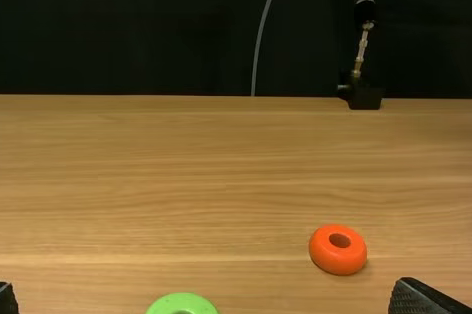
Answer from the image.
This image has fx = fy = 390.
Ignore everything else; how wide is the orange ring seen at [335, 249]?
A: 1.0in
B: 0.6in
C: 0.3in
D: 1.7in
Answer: D
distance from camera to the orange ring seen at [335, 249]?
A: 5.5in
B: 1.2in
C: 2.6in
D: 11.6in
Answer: D
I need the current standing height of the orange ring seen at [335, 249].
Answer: 0.8in
